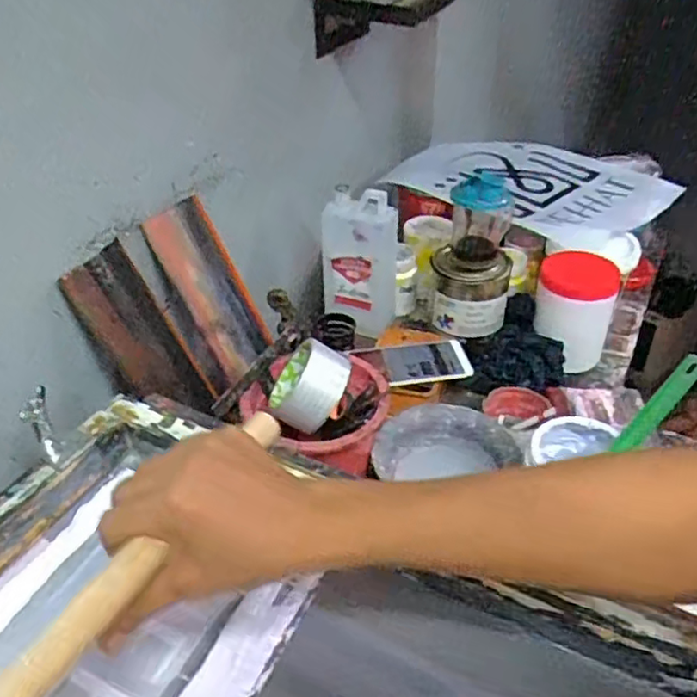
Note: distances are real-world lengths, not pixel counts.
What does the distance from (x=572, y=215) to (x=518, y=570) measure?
740mm

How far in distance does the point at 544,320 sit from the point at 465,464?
0.250m

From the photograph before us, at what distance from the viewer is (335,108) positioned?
3.907 ft

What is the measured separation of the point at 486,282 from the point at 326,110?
53.5 centimetres

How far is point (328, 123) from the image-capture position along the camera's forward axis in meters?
1.243

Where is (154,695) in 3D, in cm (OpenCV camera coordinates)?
(-12.2, 21.9, 41.5)

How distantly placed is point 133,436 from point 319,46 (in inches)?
28.52

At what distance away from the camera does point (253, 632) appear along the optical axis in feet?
1.470

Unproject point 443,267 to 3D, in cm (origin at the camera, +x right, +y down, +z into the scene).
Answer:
(12.5, -10.7, 86.5)

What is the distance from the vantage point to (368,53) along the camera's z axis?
0.989 metres

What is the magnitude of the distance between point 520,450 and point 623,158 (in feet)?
2.060

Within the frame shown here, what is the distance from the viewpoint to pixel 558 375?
86.8 centimetres

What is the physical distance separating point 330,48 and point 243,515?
2.801ft

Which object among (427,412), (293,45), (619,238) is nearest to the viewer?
(427,412)

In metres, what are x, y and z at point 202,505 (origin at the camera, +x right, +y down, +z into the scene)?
(-0.077, 0.083, 0.347)

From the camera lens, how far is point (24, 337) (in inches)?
25.26

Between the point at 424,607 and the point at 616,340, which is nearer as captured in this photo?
the point at 424,607

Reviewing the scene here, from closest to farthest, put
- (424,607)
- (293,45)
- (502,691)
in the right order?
(502,691) → (424,607) → (293,45)

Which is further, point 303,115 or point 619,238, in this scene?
point 303,115

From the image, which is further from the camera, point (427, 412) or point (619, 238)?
point (619, 238)

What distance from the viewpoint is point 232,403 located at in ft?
2.220

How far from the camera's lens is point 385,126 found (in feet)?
4.056

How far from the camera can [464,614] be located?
1.513 feet
